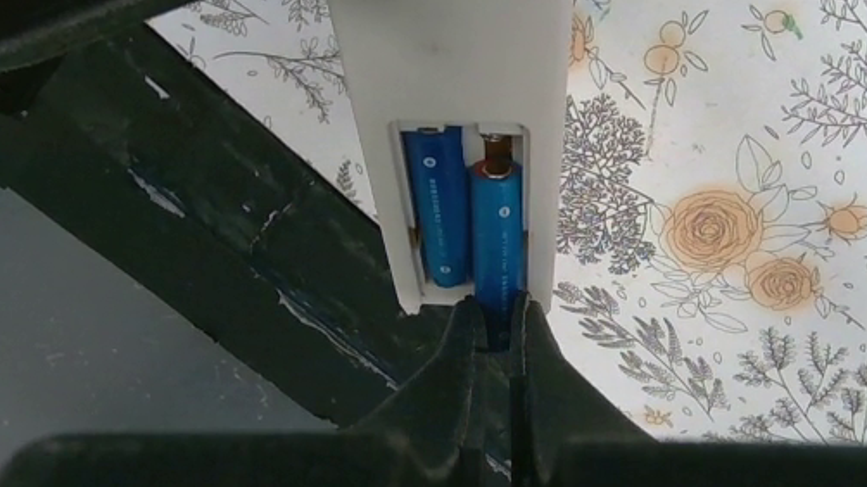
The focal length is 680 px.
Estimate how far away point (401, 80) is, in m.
0.105
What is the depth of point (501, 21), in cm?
9.6
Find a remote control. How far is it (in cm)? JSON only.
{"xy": [460, 14], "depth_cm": 9.5}
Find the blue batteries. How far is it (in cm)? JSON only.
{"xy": [442, 213], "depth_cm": 12.9}
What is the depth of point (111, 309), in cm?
35.8
